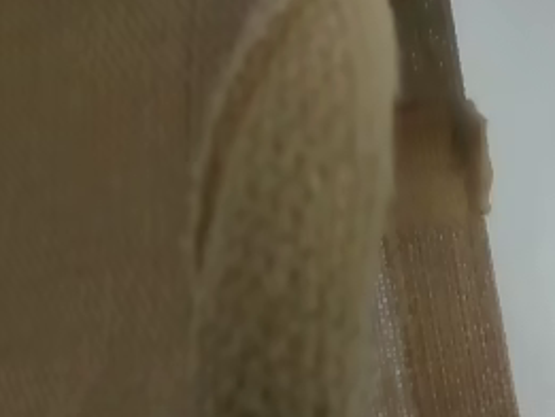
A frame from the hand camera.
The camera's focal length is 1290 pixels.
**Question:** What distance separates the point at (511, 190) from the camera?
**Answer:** About 42.6 cm.

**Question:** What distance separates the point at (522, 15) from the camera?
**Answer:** About 43.9 cm.

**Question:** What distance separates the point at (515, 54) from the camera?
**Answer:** About 43.5 cm.

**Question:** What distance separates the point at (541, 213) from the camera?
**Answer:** About 42.7 cm.

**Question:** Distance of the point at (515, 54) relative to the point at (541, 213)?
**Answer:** Approximately 5.4 cm.

